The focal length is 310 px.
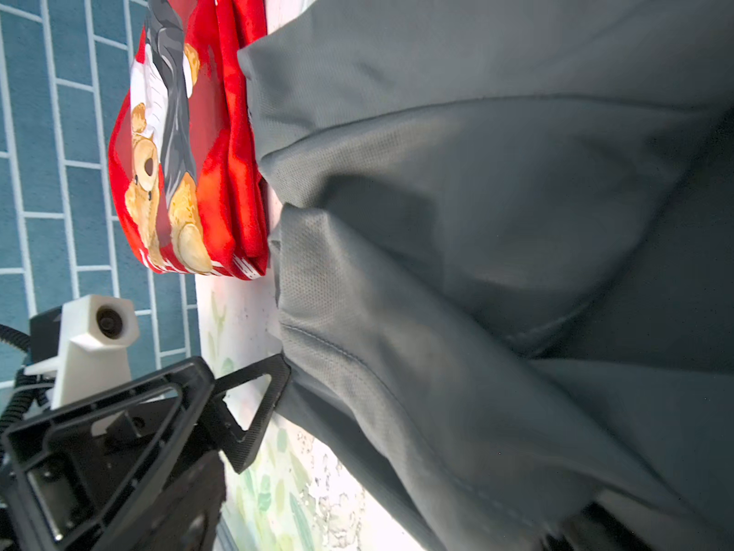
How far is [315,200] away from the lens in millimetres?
147

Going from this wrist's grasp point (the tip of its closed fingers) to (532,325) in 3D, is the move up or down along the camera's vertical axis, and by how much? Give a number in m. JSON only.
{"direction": "up", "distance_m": 0.040}

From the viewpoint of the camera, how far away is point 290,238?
0.141 meters

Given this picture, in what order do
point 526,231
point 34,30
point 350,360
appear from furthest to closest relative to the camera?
1. point 34,30
2. point 350,360
3. point 526,231

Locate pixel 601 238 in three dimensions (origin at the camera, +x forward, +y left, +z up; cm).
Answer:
(7.8, -5.8, 0.9)

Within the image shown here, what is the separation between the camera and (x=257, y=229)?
0.214 m

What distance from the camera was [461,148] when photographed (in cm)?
10.3

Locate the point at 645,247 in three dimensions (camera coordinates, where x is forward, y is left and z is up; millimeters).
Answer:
(72, -64, 6)

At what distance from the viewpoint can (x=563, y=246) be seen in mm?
84

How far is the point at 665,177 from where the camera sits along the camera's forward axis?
0.227 ft

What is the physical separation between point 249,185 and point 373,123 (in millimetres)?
117

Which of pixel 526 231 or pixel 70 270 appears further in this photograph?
pixel 70 270

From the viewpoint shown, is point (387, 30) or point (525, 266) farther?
point (387, 30)

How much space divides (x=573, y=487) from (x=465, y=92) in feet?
0.350

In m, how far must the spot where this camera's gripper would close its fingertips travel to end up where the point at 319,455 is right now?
0.121

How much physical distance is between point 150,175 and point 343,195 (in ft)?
0.765

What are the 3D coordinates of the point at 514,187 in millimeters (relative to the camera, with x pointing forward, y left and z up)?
(91, -43, 24)

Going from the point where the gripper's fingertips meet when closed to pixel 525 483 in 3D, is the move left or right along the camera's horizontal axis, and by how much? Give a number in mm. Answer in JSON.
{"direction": "right", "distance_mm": 42}

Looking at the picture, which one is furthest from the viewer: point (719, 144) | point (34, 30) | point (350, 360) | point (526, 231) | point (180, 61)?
point (34, 30)

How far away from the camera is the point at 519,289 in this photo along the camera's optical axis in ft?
0.303

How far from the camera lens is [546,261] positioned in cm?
8.6

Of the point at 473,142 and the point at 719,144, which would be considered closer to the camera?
the point at 719,144

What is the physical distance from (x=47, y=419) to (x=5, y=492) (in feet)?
0.076

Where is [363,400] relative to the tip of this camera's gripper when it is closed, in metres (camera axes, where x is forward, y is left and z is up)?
(0.026, -0.001, 0.008)

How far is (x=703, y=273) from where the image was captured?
0.065 metres

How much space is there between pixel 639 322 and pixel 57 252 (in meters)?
0.543

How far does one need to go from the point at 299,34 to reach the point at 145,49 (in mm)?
184
